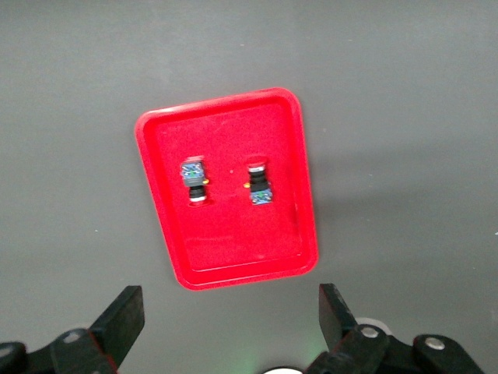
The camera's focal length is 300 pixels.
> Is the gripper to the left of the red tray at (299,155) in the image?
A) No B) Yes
B) Yes
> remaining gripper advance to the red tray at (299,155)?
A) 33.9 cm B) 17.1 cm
A) 33.9 cm
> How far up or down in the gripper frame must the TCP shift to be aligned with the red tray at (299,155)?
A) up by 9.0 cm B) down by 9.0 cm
A) up by 9.0 cm
